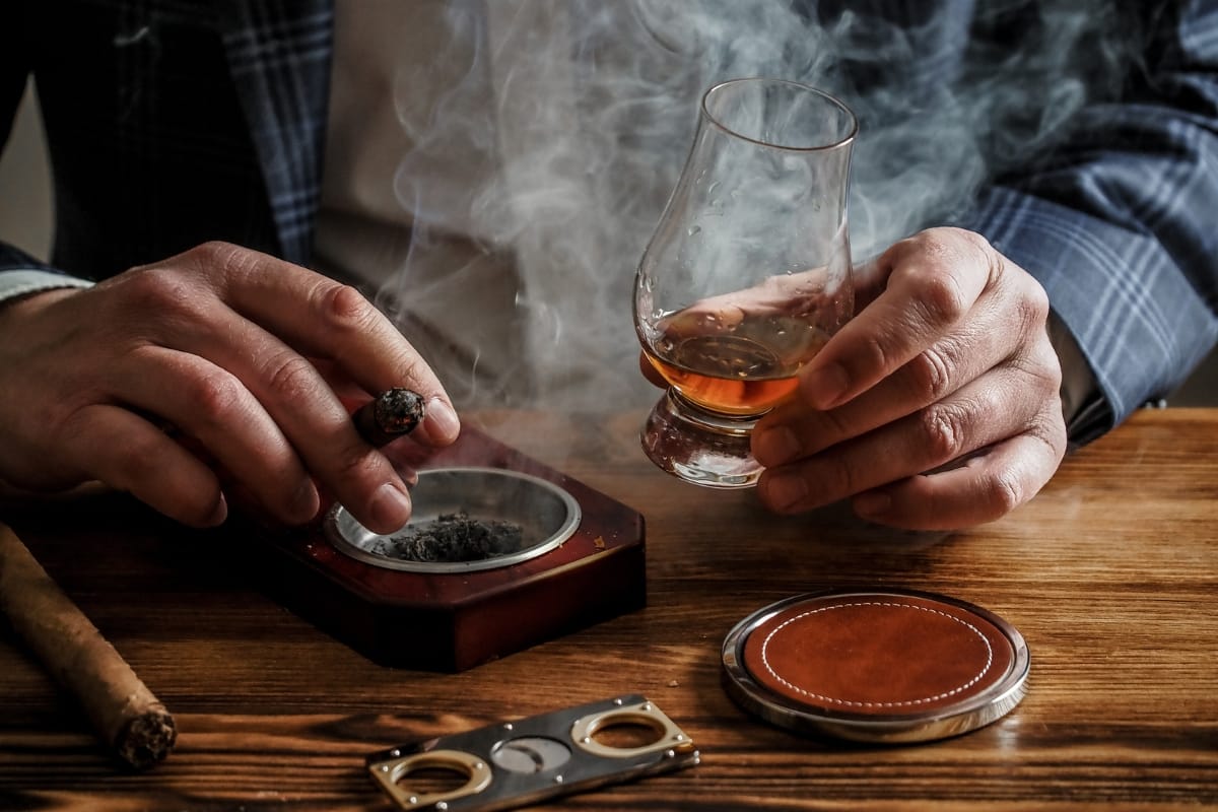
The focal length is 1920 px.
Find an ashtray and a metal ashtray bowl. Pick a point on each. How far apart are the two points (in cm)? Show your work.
Ashtray: at (465, 588), depth ≈ 56.6 cm
Metal ashtray bowl: at (470, 517), depth ≈ 63.6 cm
Difference in the image plane ≈ 1.8 cm
Depth difference = 63.6 − 56.6 = 7.0 cm
Distance = √(difference in the image plane² + depth difference²) = √(1.8² + 7.0²) = 7.2 cm
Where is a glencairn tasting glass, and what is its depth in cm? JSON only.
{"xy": [744, 272], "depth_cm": 59.4}
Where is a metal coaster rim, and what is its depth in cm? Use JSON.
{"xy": [870, 722], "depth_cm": 52.7}
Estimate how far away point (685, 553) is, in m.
0.638
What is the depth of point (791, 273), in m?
0.586
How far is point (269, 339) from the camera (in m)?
0.597
